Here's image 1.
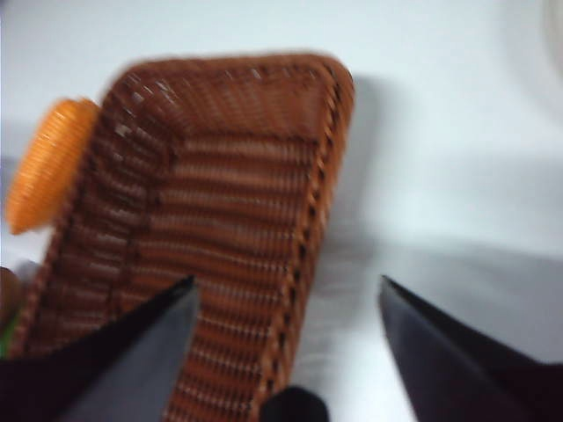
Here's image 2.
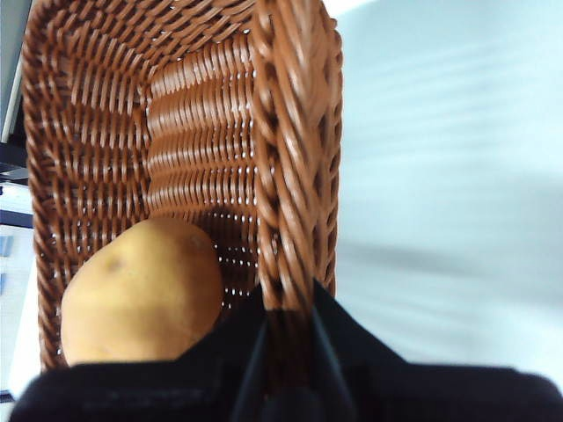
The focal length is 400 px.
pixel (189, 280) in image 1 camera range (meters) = 0.122
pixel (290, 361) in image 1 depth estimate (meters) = 0.215
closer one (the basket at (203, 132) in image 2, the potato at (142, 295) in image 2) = potato
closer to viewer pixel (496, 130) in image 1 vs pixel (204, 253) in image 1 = pixel (496, 130) in image 1
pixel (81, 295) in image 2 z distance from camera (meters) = 0.156
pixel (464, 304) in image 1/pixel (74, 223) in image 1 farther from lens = pixel (74, 223) in image 1
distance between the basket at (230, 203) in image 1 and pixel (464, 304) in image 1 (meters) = 0.172
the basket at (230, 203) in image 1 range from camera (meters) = 0.299
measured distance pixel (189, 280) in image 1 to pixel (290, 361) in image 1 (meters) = 0.115
